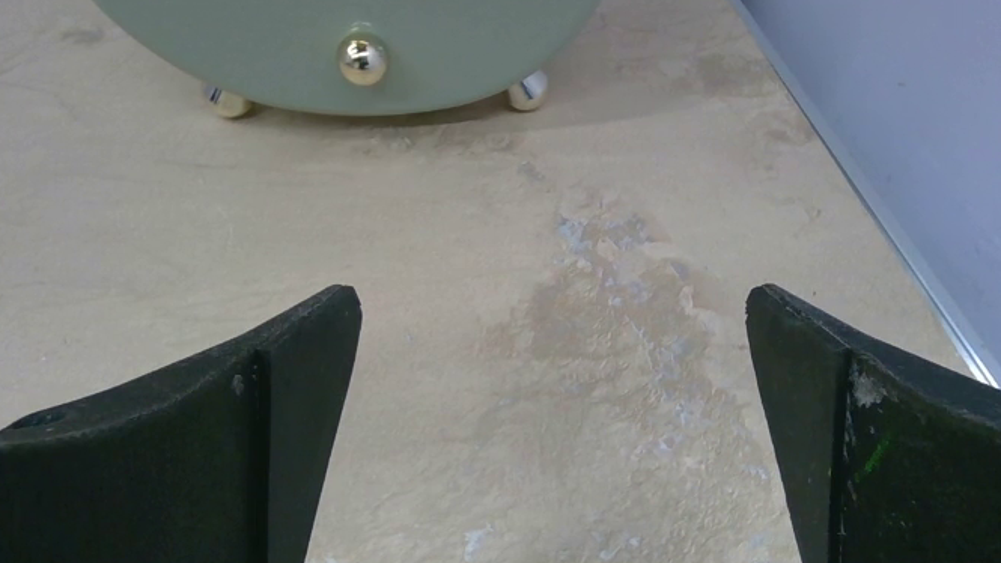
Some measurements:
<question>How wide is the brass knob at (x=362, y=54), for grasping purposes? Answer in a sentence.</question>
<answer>The real width of the brass knob at (x=362, y=54) is roughly 2.0 centimeters.</answer>
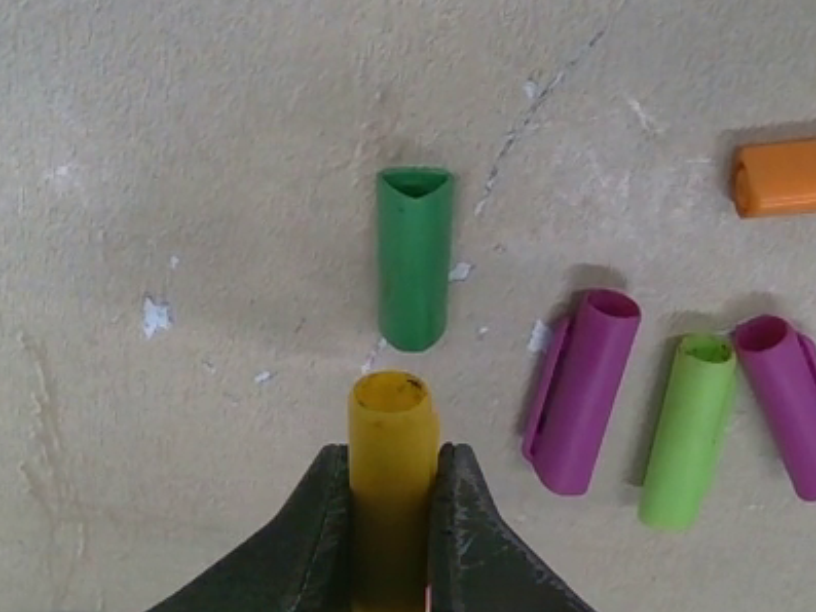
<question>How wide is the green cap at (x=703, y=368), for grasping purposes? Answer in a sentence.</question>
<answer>The real width of the green cap at (x=703, y=368) is roughly 1.3 centimeters.</answer>
